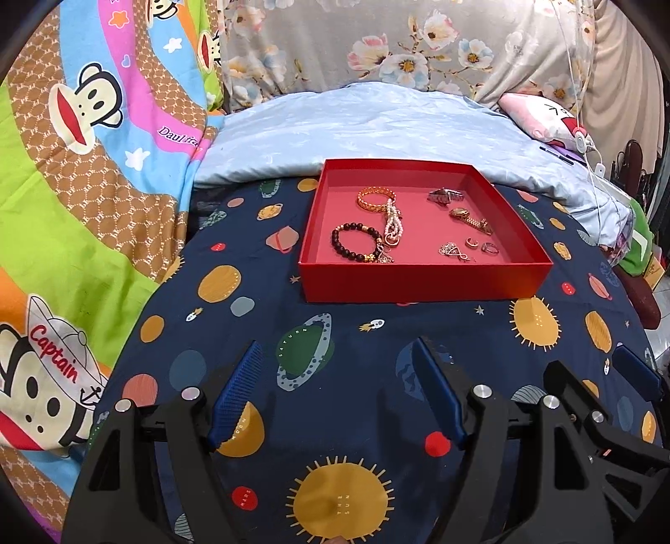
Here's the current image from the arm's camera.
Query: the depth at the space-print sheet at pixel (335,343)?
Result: Approximately 0.21 meters.
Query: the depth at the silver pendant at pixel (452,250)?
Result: Approximately 0.28 meters.
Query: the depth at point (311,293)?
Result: Approximately 0.23 meters.
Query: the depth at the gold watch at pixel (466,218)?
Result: Approximately 0.32 meters.
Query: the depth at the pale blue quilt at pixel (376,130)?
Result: Approximately 0.52 meters.
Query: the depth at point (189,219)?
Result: Approximately 0.46 meters.
